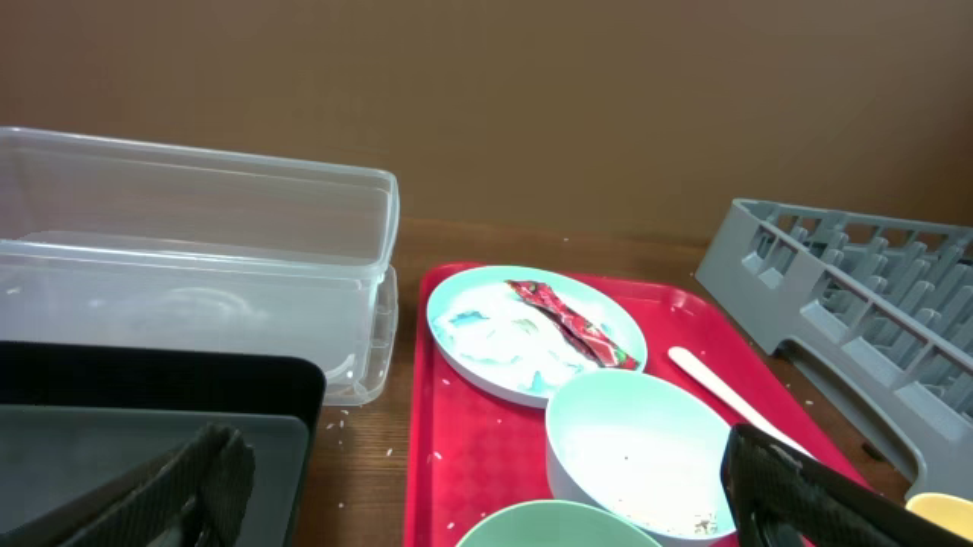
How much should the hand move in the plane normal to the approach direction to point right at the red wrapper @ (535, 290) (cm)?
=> right by 4.5 cm / down by 14.4 cm
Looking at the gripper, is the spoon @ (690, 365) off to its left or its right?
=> right
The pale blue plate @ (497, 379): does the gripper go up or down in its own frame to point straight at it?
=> down
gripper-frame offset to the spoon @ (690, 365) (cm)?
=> right by 17.3 cm / down by 18.0 cm / forward by 27.1 cm
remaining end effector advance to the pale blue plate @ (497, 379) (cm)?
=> 22.9 cm
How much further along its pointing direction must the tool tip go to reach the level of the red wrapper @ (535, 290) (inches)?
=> 13.3 in
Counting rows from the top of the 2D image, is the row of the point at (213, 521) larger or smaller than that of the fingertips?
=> larger
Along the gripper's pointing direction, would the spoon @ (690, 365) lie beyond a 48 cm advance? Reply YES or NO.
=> NO
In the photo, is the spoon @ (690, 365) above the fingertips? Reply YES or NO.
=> YES
